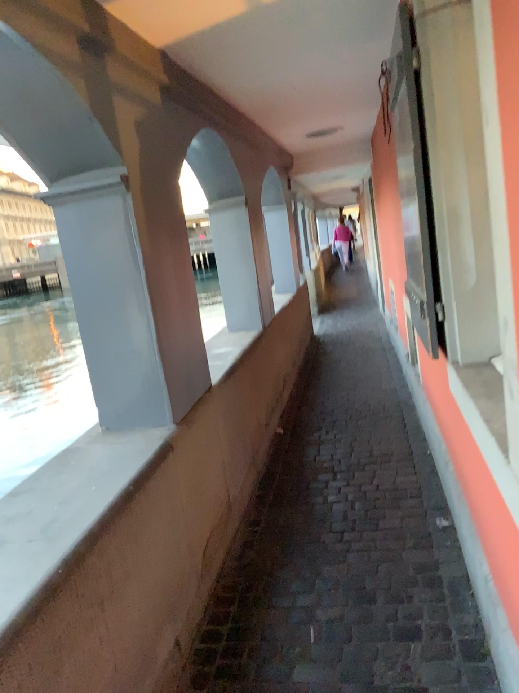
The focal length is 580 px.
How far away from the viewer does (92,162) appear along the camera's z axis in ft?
6.68

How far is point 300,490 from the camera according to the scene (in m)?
3.18

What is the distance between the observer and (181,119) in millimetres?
2688

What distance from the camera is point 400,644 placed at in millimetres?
1889

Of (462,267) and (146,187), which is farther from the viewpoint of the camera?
(146,187)

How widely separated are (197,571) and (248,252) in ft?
8.89

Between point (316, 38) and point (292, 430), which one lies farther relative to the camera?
point (292, 430)

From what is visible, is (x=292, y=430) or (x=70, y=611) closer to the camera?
(x=70, y=611)

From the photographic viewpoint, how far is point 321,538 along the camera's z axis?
2.61m

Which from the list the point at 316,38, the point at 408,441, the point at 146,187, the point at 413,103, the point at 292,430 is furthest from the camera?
the point at 292,430

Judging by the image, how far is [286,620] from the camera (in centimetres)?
209

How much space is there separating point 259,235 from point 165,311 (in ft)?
7.64

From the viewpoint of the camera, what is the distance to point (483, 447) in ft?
5.40

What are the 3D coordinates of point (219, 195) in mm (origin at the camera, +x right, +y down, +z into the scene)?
(-263, -963, 3854)

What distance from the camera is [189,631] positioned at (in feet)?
6.74

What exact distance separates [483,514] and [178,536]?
1020 mm

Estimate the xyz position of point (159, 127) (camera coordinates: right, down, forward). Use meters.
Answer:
(-0.40, -0.85, 2.31)

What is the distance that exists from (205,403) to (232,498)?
545mm

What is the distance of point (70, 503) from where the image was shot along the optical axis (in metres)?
1.67

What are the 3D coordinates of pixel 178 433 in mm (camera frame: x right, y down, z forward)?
(-309, 364, 2225)

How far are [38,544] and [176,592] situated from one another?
0.67 meters

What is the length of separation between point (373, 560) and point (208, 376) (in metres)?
1.13

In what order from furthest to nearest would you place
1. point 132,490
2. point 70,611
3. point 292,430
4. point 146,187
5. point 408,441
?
point 292,430
point 408,441
point 146,187
point 132,490
point 70,611
